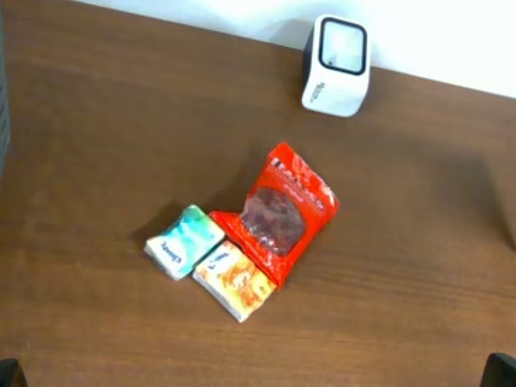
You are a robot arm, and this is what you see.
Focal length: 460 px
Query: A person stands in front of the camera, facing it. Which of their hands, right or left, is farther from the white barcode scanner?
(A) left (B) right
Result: B
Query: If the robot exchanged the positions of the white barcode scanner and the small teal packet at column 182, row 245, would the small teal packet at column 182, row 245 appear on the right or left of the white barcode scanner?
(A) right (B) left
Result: A
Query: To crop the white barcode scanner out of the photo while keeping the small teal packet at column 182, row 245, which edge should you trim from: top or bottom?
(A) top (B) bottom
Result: A
